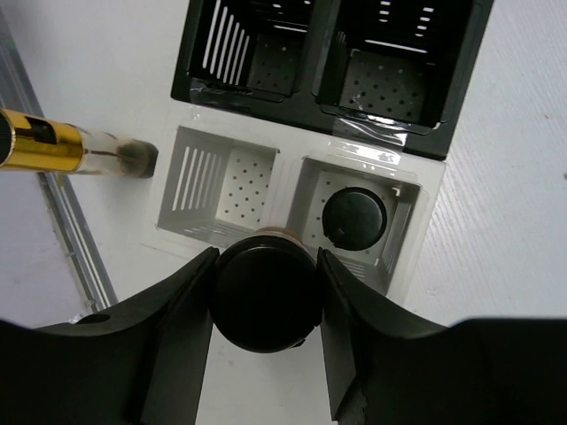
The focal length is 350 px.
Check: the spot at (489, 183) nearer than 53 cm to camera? Yes
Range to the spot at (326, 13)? In this image, the depth of the spot at (326, 13) is roughly 21 cm.
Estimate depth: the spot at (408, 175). Relative to the camera, the spot at (408, 175) sits at a depth of 21 cm.
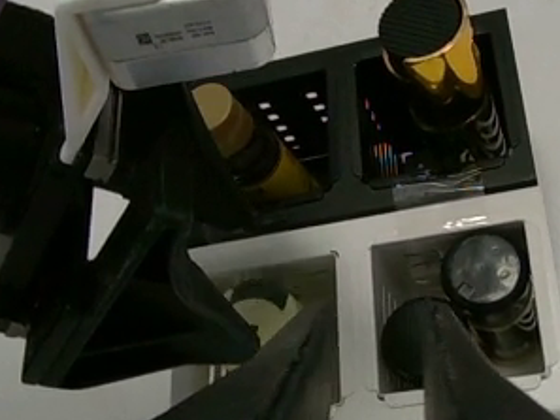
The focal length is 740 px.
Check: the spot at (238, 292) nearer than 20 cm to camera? No
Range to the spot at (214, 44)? In this image, the depth of the spot at (214, 44) is roughly 20 cm.
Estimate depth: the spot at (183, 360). Relative to the camera, the spot at (183, 360) sits at a depth of 28 cm.
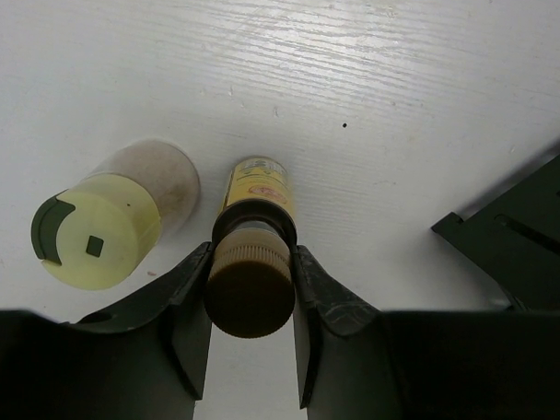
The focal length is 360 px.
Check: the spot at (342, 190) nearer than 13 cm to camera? No
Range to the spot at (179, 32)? In this image, the depth of the spot at (179, 32) is roughly 23 cm.
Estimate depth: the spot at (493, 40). Relative to the camera, the spot at (493, 40) sits at a depth of 23 cm.
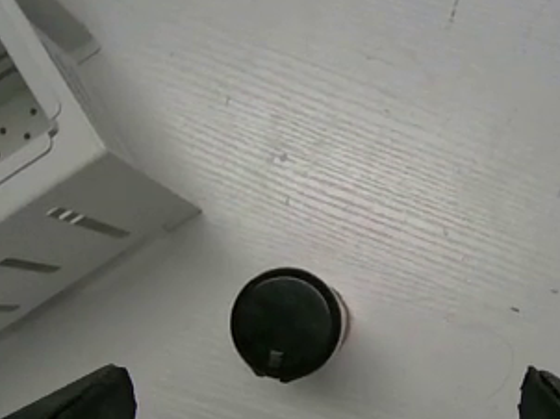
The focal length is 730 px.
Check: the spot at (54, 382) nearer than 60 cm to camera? Yes
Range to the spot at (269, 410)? In this image, the depth of the spot at (269, 410) is roughly 36 cm.
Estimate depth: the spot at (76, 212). Relative to the camera, the spot at (76, 212) sits at a depth of 29 cm.
